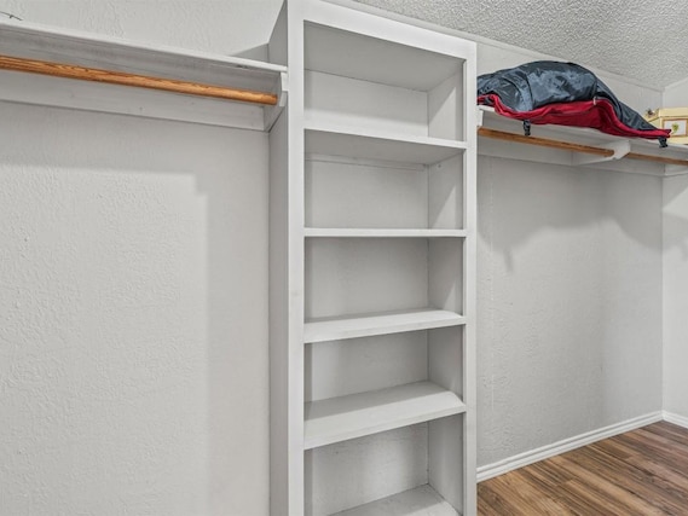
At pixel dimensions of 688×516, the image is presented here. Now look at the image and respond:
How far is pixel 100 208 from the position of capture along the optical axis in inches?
47.1

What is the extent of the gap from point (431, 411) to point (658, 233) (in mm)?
2159

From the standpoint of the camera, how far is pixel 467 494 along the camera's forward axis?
1.39 meters

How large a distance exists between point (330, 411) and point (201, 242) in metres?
0.77

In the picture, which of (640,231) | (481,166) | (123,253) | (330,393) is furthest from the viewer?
(640,231)

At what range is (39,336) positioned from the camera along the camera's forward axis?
113 centimetres

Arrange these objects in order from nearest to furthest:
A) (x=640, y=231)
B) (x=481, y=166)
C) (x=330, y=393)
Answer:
(x=330, y=393) → (x=481, y=166) → (x=640, y=231)

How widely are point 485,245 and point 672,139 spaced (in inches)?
51.3

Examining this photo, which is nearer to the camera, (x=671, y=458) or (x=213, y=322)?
(x=213, y=322)

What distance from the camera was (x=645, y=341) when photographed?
2.39 m

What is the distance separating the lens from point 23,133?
111cm

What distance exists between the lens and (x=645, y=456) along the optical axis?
2.03m

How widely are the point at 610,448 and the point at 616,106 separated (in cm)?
180

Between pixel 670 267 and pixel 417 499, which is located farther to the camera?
pixel 670 267

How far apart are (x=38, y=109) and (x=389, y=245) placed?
4.24ft

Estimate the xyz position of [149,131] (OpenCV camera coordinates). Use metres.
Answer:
(-0.65, -0.42, 1.24)

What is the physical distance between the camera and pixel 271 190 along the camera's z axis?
4.51 ft

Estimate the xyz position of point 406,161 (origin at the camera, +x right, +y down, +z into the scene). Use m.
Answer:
(0.27, -0.41, 1.61)

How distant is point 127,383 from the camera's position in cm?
122

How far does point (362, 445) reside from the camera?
156 cm

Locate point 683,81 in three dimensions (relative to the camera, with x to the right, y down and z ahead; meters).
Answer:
(2.10, -1.09, 2.36)

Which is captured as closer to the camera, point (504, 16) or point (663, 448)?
point (504, 16)

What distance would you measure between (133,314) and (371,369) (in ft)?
3.05
